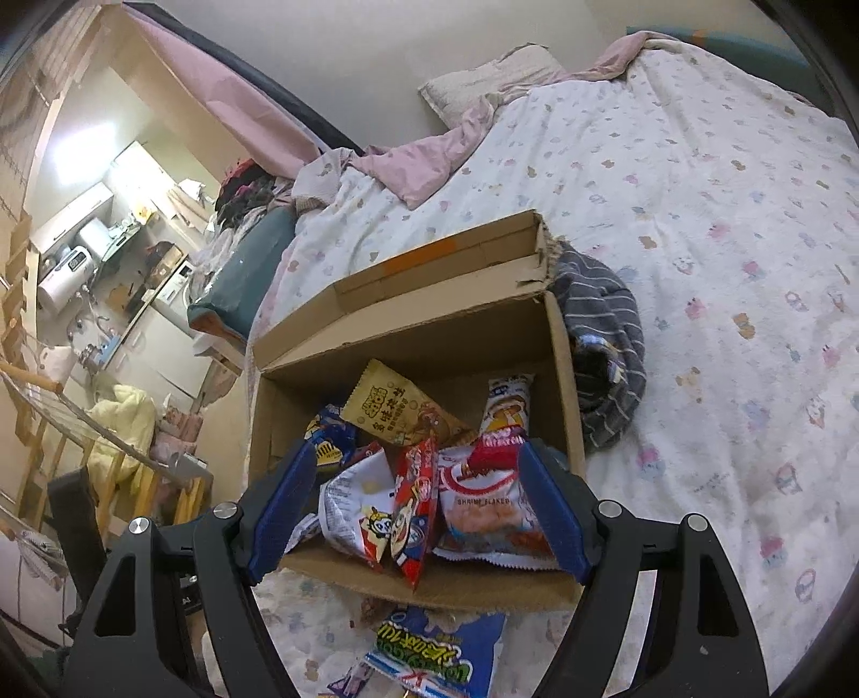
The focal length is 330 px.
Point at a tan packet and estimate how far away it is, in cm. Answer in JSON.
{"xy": [397, 407], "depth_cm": 27.4}
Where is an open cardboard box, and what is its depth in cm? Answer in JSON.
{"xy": [564, 376], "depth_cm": 16.3}
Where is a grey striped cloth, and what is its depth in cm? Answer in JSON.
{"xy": [606, 349], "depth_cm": 21.3}
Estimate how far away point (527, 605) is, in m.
0.129
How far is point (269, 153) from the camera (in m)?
0.800
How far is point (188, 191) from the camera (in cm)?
220.6
